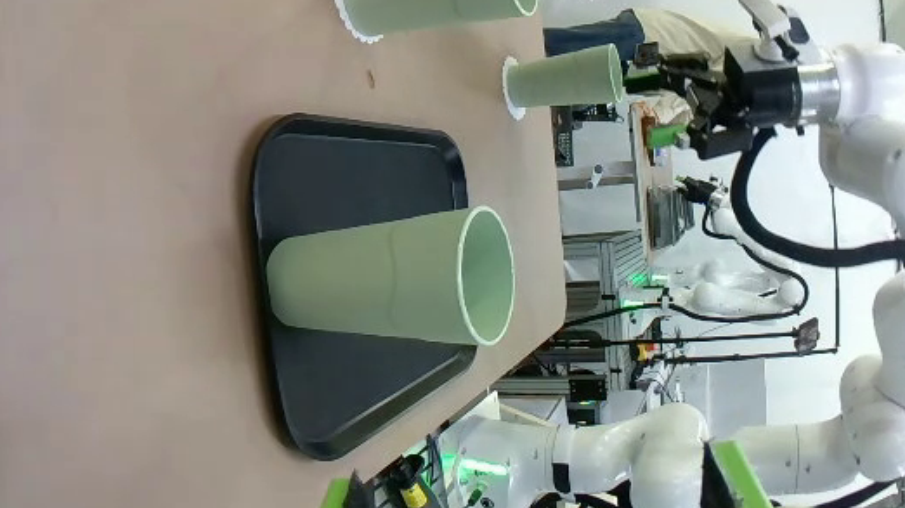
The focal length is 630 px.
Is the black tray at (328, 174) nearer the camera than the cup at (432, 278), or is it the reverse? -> Looks like the cup.
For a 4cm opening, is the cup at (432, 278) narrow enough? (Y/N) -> N
